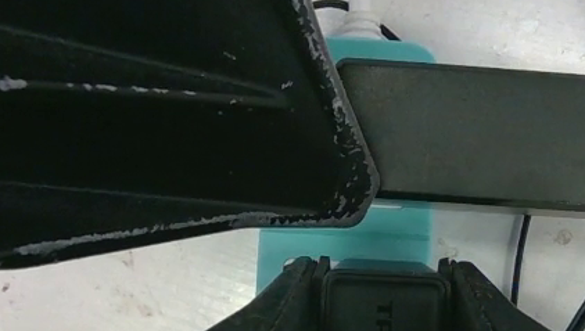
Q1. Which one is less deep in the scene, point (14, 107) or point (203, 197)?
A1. Point (14, 107)

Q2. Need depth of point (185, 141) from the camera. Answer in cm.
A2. Roughly 9.7 centimetres

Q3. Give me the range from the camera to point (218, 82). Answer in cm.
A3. Roughly 9.4 centimetres

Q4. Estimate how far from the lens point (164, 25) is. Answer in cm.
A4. Roughly 8.7 centimetres

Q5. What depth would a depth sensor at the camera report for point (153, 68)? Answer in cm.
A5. Roughly 8.8 centimetres

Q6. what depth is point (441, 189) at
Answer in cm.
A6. Roughly 12.2 centimetres

